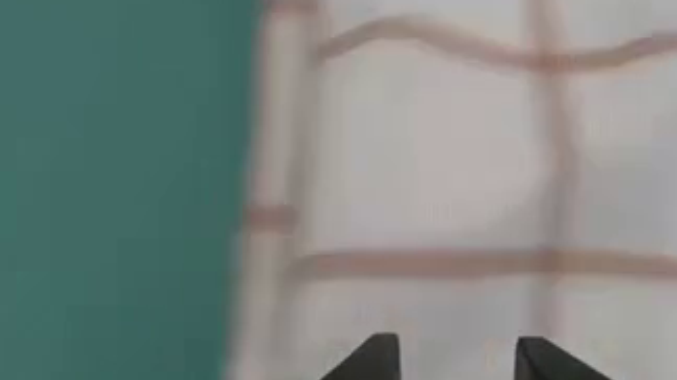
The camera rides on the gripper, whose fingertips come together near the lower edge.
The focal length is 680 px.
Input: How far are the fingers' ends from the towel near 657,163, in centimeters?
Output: 11.0
